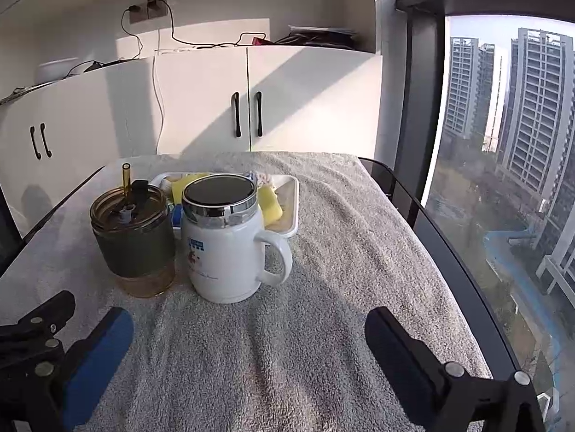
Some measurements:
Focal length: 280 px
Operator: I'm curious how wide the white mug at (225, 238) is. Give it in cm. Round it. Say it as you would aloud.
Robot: Eight centimetres.
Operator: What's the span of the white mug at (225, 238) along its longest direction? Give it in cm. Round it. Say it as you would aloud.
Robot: Fourteen centimetres.
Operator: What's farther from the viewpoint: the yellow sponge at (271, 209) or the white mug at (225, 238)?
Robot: The yellow sponge.
